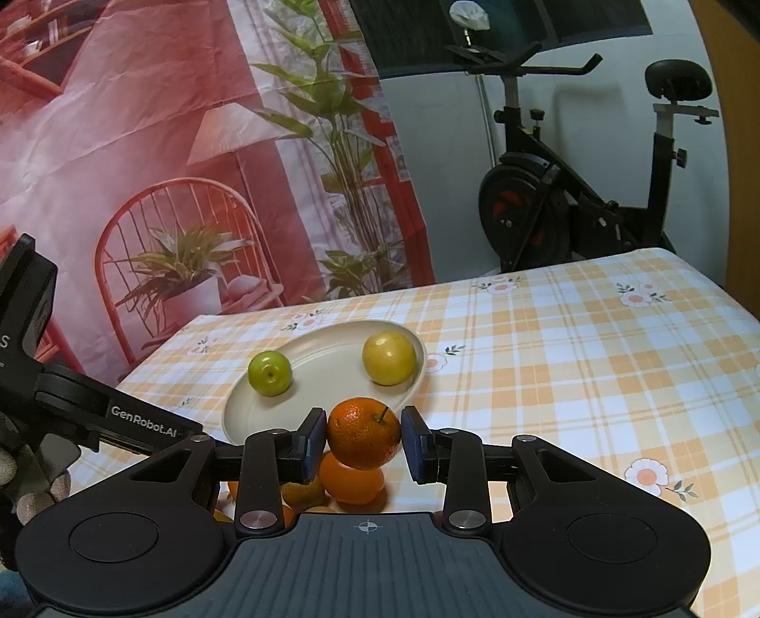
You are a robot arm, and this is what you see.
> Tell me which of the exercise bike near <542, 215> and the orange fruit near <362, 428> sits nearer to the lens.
The orange fruit
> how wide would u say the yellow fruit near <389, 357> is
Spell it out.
Forty-six millimetres
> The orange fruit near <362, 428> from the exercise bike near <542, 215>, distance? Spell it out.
One thousand two hundred fifty-four millimetres
